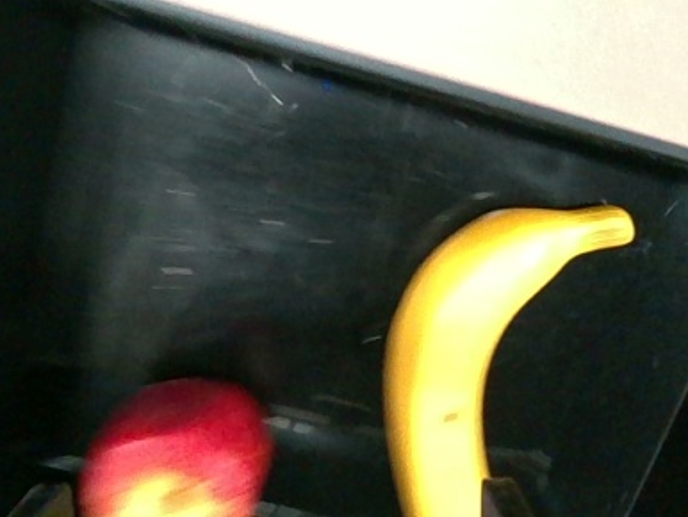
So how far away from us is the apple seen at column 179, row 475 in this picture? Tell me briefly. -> Somewhere near 26.4 cm.
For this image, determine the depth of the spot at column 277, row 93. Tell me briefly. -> The spot at column 277, row 93 sits about 27.8 cm away.
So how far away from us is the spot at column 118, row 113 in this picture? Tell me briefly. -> The camera is 27.9 cm from the spot at column 118, row 113.
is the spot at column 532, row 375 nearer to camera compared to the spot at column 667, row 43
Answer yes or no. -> no
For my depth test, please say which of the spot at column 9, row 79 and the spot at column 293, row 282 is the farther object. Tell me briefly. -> It's the spot at column 293, row 282.
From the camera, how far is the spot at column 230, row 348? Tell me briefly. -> I'd estimate 31.4 cm.
